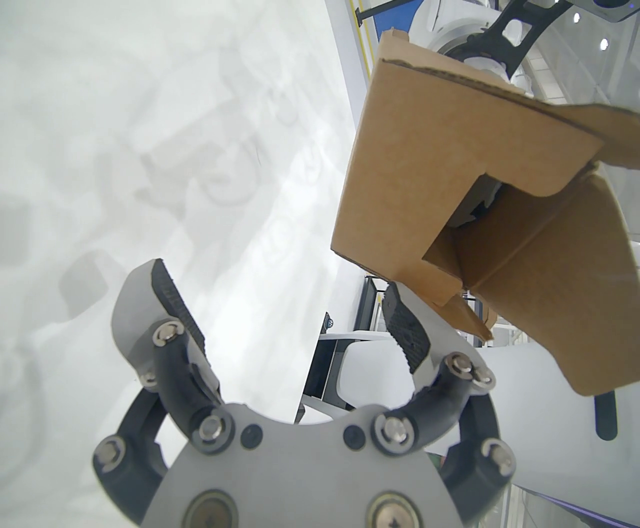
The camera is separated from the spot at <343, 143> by 48.7 cm.
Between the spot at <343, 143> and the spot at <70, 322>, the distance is 50.5 cm.
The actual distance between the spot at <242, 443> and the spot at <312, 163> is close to 38.6 cm.
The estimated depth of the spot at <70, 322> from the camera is 13.1 cm.
